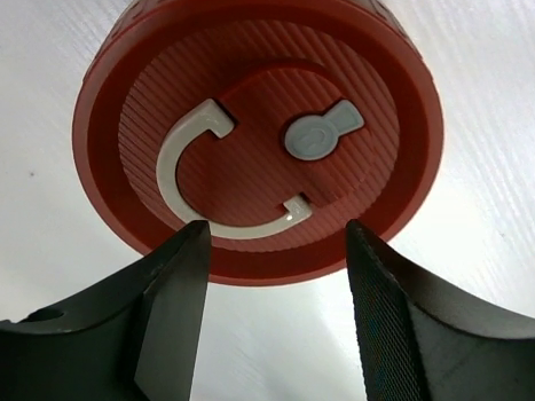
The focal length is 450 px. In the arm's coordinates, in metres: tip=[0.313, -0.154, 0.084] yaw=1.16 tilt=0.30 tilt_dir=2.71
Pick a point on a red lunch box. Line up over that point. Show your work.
Red lunch box: at (243, 70)
Going straight down, the gripper lands at: (274, 217)
Gap right in the picture ≈ -0.008 m
Gap up in the picture ≈ 0.052 m
Picture right, in the arm's axes = (cos(yaw), sin(yaw)) = (cos(1.16), sin(1.16)) = (0.399, 0.917)
Picture up, in the arm's axes = (-sin(yaw), cos(yaw)) = (-0.917, 0.399)
Move = gap right × picture right + gap up × picture up = -0.008 × (0.399, 0.917) + 0.052 × (-0.917, 0.399) = (-0.051, 0.013) m
Goal = tip + move = (0.313, -0.154) + (-0.051, 0.013) = (0.262, -0.141) m
Distance to move = √((-0.051)² + 0.013²) = 0.053 m
Lined up already (within 0.02 m)? 0.053 ≥ 0.02, so no
